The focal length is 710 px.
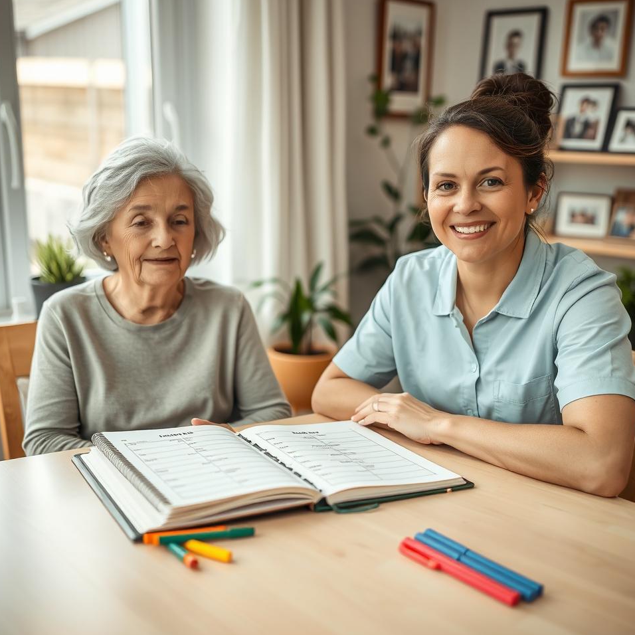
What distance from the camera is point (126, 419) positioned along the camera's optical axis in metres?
1.55

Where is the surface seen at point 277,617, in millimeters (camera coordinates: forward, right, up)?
(775, -44, -327)

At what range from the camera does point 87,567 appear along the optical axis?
2.84 feet

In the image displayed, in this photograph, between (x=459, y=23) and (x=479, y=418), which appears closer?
(x=479, y=418)

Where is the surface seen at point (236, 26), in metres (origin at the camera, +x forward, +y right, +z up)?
(2.79, -0.32, 1.14)

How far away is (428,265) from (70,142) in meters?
1.89

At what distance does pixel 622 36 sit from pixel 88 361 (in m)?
2.89

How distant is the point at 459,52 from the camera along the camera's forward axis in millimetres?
3799

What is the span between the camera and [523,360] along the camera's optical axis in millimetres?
1391

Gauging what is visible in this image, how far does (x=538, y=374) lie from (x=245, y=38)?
2012mm

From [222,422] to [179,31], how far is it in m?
1.93

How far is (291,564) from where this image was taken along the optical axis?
2.90 ft

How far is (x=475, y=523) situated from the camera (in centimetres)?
100

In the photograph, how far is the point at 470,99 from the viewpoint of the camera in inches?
56.2

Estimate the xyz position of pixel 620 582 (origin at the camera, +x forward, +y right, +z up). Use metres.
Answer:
(0.86, 0.37, -0.32)

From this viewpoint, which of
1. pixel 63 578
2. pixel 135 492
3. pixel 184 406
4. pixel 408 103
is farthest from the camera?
pixel 408 103

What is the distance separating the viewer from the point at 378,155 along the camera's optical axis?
3.67m

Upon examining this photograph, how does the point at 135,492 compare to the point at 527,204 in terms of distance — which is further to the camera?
the point at 527,204

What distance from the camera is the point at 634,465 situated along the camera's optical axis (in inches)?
51.9

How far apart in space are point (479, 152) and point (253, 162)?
5.80 ft

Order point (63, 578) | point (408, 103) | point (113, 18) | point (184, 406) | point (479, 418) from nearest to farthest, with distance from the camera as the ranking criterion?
point (63, 578) < point (479, 418) < point (184, 406) < point (113, 18) < point (408, 103)

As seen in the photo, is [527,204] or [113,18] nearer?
[527,204]

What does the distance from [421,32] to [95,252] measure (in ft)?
8.59
